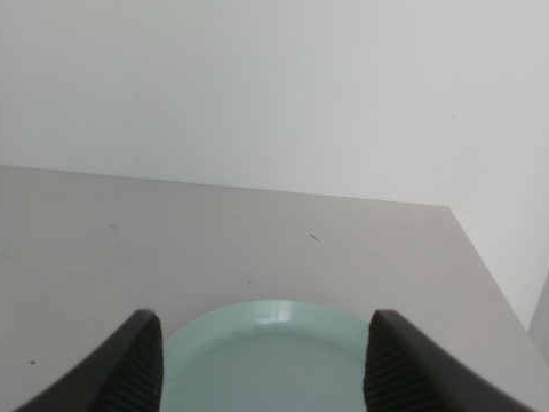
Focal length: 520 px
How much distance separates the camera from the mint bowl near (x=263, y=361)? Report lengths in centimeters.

Depth: 37.3cm.

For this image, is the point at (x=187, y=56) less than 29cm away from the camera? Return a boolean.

False

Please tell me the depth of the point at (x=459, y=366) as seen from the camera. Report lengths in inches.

It's 3.7in away.

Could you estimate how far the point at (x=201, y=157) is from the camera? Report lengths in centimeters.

The depth is 65.4cm.

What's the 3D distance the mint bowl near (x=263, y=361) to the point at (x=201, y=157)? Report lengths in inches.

That's roughly 13.4in.

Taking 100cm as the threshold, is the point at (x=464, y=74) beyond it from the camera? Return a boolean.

False

